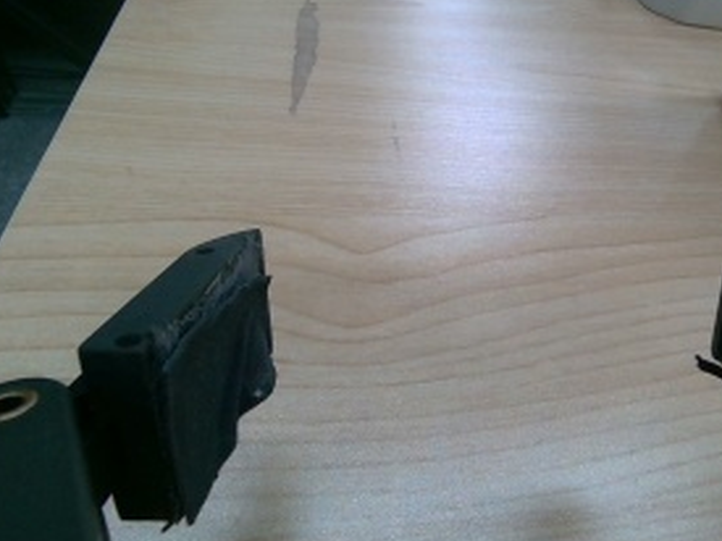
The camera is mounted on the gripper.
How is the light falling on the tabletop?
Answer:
Unevenly, with a bright glare near the top.
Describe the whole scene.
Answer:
A black gripper with worn pads reaches over a pale wood-grain tabletop, with one finger on the left and only a sliver of the other at the right edge. The table is mostly bare, with a grey mark near the top and part of a pale object in the top right corner. Beyond the table's left edge it is dark.
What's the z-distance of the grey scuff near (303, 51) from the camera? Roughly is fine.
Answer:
30 centimeters
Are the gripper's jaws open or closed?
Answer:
The gripper's jaws are wide open.
